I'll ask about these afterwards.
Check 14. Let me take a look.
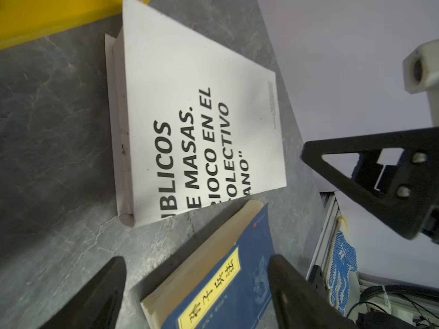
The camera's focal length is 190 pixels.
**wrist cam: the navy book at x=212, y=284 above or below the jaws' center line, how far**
Down 97 millimetres.

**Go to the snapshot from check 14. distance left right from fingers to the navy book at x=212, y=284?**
Right 20 millimetres.

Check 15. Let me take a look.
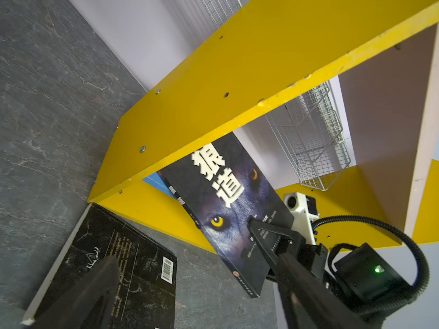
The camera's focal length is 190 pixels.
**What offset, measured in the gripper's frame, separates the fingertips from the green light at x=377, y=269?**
Right 255 millimetres / down 151 millimetres / forward 101 millimetres.

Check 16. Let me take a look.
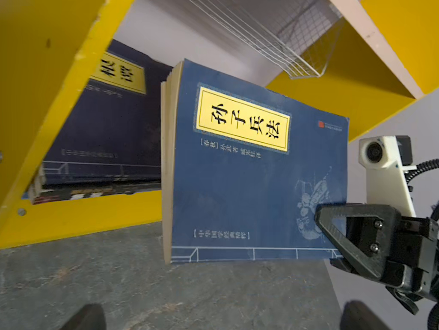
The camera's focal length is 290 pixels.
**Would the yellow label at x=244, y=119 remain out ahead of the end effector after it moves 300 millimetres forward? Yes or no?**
No.

